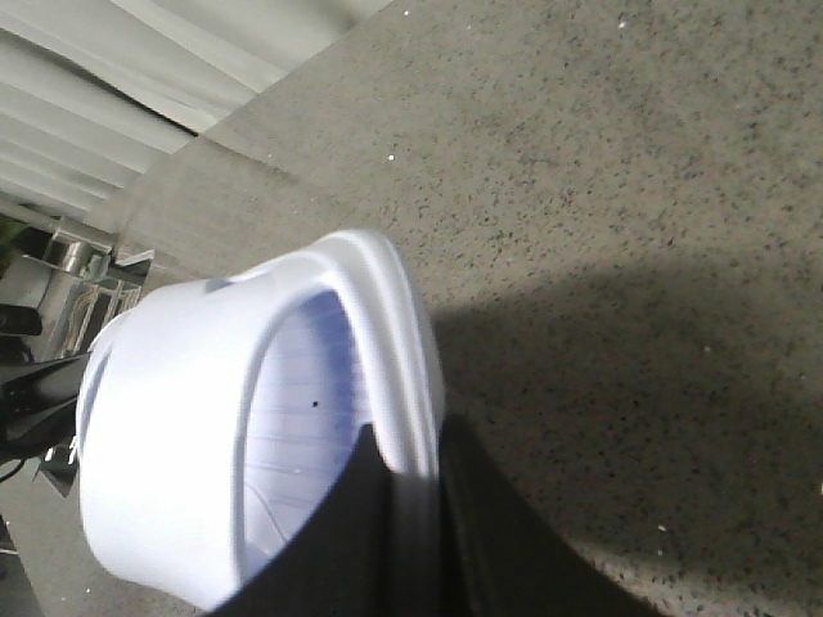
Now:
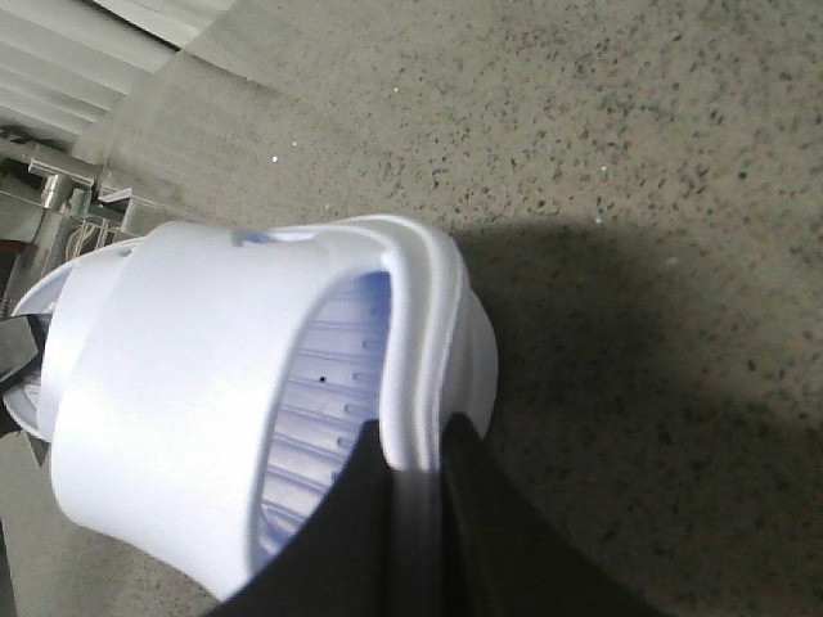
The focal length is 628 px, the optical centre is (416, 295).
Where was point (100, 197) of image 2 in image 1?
[118, 261]
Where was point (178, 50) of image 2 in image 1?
[196, 136]
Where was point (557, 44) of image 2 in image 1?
[495, 127]
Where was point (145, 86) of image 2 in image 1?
[161, 165]
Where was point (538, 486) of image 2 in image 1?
[489, 380]
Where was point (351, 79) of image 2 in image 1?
[356, 152]
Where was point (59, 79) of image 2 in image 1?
[80, 160]
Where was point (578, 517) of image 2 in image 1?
[511, 389]
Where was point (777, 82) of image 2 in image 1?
[607, 145]
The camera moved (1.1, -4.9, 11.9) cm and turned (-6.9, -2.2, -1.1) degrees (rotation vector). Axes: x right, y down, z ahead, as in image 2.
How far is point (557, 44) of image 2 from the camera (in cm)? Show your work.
Same point in image 1: (495, 127)
Lens distortion: small
Corrected for the turn = (495, 127) rotated by (6.9, 2.2, 1.1) degrees = (528, 43)
Parallax in x = 528 - 557 = -29 px
Pixels from centre = 528 - 416 = 112 px
Depth = (focal length * move right - pixels from centre * move ahead) / parallax = (628 * 1.1 - 112 * 11.9) / (-29) = (690.8 - 1332.8) / (-29) = -642 / (-29) = 22.1 cm
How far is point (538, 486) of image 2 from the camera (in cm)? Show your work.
Same point in image 1: (489, 380)
Lens distortion: small
Corrected for the turn = (489, 380) rotated by (6.9, 2.2, 1.1) degrees = (512, 306)
Parallax in y = 306 - 486 = -180 px
Pixels from centre = 306 - 295 = 11 px
Depth = (focal length * move down - pixels from centre * move ahead) / parallax = (628 * (-4.9) - 11 * 11.9) / (-180) = (-3077.2 - 130.9) / (-180) = -3208.1 / (-180) = 17.8 cm
